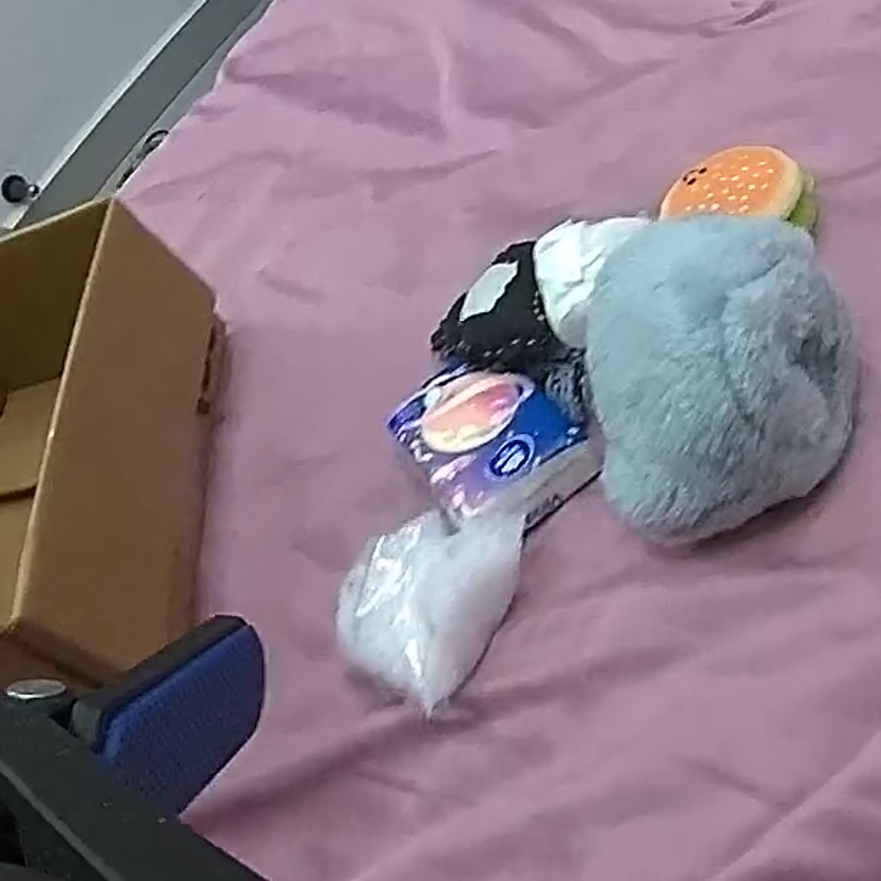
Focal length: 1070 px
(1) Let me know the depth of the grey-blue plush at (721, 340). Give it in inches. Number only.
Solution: 11.2
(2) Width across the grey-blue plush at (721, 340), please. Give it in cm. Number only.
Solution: 8.0
